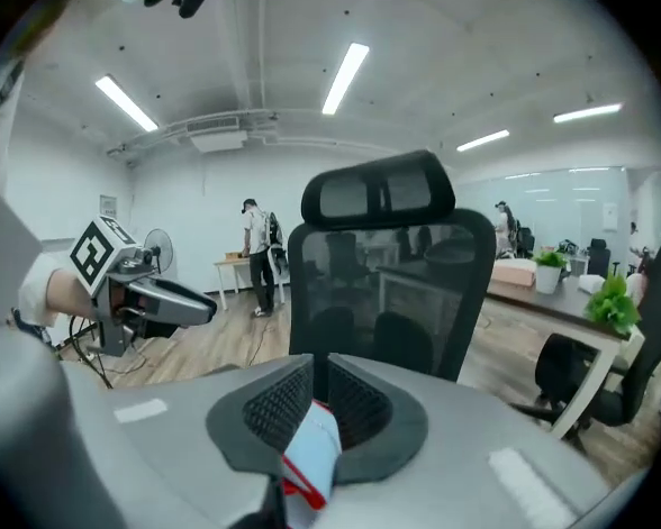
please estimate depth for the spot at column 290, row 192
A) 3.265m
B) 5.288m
A) 3.265m
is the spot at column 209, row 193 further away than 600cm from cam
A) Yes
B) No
B) No
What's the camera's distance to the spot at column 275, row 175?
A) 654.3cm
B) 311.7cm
B) 311.7cm
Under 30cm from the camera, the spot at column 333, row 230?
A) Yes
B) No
B) No
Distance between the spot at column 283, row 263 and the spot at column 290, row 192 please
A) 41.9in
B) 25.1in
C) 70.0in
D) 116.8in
C) 70.0in
